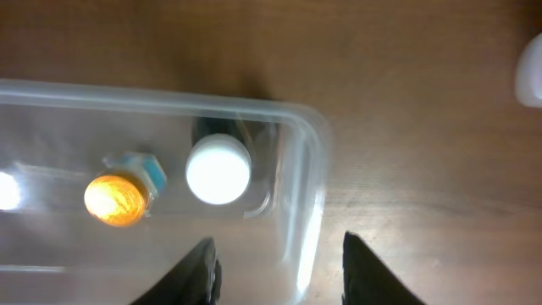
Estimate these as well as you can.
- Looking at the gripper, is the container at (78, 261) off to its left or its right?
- The answer is left.
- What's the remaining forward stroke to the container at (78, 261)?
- 12.3cm more.
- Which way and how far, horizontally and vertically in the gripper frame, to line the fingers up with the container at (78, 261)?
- You'd move 18.5cm left and 13.6cm down.
